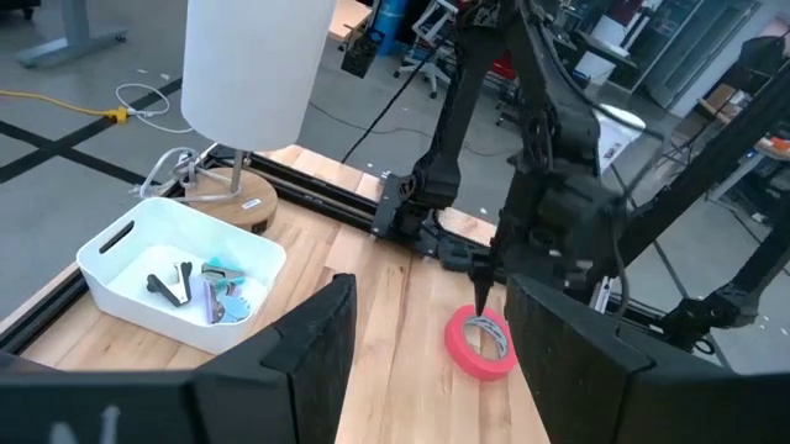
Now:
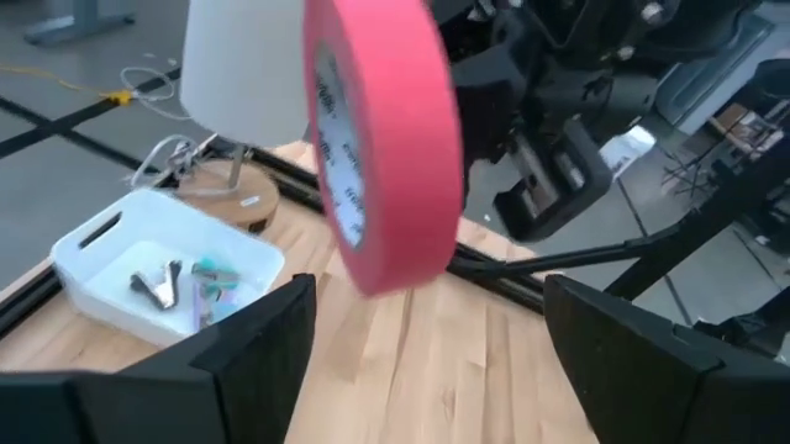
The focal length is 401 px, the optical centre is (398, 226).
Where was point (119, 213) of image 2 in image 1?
[132, 221]
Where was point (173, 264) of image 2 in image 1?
[184, 265]
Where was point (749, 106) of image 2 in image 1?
[737, 86]
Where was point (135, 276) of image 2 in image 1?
[151, 277]
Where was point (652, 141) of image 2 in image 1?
[643, 124]
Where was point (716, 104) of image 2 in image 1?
[706, 85]
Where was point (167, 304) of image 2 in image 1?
[182, 300]
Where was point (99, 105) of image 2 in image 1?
[97, 123]
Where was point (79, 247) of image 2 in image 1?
[100, 252]
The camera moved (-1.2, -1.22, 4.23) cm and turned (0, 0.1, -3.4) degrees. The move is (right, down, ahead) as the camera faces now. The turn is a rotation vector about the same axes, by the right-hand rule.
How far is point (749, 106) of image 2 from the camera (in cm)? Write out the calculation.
In image 1: (737, 86)
Lens distortion: small
Without the rotation = (737, 86) rotated by (0, -0.1, 3.4) degrees = (743, 107)
Disparity in x = 743 - 749 = -6 px, too small to triangulate
Depth by eye: about 458.6 cm
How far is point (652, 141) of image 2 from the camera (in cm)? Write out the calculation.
In image 1: (643, 124)
Lens distortion: small
Without the rotation = (643, 124) rotated by (0, -0.1, 3.4) degrees = (648, 139)
Disparity in x = 648 - 652 = -4 px, too small to triangulate
Depth by eye: about 342.4 cm
